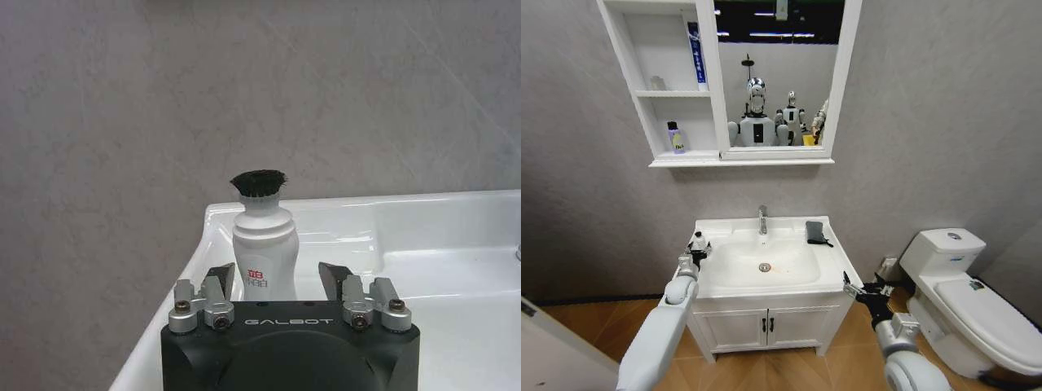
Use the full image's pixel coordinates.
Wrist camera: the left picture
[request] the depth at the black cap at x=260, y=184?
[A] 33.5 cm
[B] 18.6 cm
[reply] B
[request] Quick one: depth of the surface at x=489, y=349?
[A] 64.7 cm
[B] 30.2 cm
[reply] B
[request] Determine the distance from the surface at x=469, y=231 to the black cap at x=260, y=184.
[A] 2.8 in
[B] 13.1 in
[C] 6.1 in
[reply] B
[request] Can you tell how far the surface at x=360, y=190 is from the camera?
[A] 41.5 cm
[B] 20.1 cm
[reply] A
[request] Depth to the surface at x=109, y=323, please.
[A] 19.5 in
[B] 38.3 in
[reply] A
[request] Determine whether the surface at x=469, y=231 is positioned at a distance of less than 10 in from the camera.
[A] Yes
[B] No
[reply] B
